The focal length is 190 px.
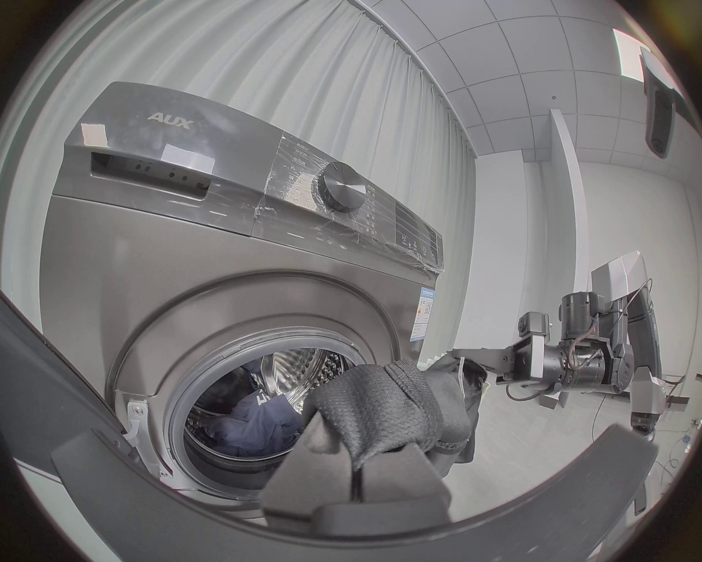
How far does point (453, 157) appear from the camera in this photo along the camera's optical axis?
1.64m

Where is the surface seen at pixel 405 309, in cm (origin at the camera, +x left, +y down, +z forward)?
(-9.7, 5.2, 33.0)

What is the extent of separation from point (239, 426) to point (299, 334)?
1.115 ft

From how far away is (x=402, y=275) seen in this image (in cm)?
30.8

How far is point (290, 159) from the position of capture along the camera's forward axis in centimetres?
16.8

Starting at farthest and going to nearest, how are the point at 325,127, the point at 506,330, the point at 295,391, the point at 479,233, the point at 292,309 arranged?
the point at 479,233 → the point at 506,330 → the point at 325,127 → the point at 295,391 → the point at 292,309

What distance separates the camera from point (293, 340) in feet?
0.67

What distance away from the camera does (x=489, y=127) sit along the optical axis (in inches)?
62.96

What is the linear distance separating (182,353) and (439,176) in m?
1.90

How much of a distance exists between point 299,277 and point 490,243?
2537mm

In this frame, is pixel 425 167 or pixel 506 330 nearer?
pixel 425 167

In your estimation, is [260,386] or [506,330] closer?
[260,386]

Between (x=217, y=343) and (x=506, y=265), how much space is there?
2584mm

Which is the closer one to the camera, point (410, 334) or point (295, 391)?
point (410, 334)

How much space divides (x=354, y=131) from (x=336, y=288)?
1.05 metres

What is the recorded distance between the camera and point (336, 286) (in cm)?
23.5

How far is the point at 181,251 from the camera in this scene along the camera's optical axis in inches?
4.84

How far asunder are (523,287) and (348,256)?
2435 millimetres

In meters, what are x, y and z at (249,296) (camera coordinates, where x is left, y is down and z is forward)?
(0.101, 0.017, 0.175)

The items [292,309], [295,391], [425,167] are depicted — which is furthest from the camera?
[425,167]

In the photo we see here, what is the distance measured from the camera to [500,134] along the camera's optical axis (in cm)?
160.8

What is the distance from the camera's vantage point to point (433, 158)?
1389 millimetres

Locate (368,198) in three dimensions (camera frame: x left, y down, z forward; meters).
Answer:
(-0.023, -0.110, 0.242)
